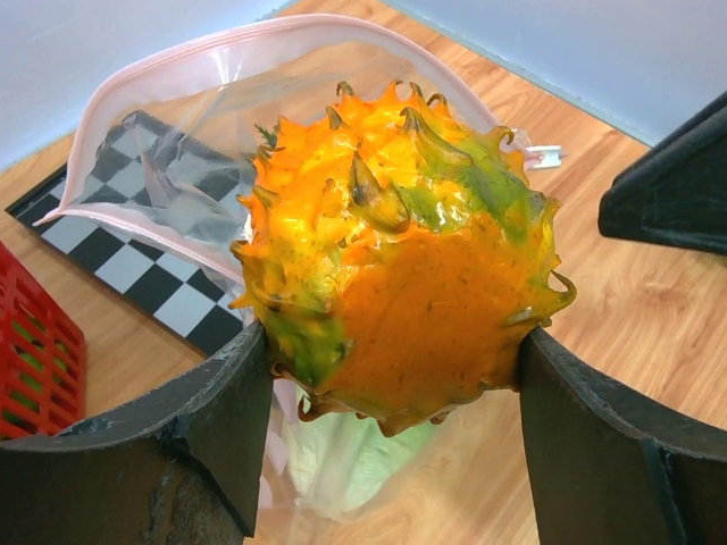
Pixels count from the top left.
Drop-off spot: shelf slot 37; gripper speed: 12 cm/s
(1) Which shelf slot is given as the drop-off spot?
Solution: Shelf slot 37
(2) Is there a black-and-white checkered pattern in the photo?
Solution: Yes, there is a black-and-white checkered board on the surface.
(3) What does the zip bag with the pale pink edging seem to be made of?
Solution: It seems to be made of clear, flexible plastic.
(4) what depth is the spiky orange-and-green toy fruit @ x=403, y=227 at
(in mm) Just the number.
Solution: 107
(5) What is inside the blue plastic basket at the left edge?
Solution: The basket is red, not blue.
